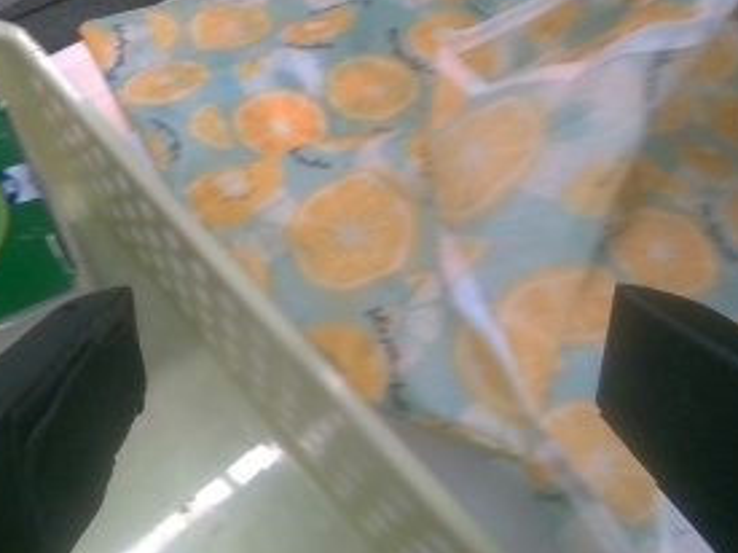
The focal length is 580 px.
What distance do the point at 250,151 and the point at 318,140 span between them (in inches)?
1.39

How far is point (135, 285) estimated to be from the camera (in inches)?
9.63

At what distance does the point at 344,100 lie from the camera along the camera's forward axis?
314mm

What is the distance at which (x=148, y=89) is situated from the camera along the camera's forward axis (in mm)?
308

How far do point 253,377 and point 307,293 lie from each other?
2.31 inches

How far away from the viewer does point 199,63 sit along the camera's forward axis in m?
0.333

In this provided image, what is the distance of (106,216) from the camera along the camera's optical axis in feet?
0.801

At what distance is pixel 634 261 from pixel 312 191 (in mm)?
155

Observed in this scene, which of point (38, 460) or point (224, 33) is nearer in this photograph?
point (38, 460)

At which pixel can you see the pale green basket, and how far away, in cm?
(189, 280), 19.7 cm

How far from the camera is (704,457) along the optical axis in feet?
0.257

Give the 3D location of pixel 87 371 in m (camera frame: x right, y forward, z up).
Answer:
(-0.038, 0.074, -0.013)

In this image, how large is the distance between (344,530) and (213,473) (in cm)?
5.3

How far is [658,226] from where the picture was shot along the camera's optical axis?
0.297 meters

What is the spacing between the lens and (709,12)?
7.84 inches

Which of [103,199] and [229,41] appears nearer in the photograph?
[103,199]

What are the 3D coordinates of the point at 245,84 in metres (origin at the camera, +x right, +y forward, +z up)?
(-0.067, 0.310, 0.103)
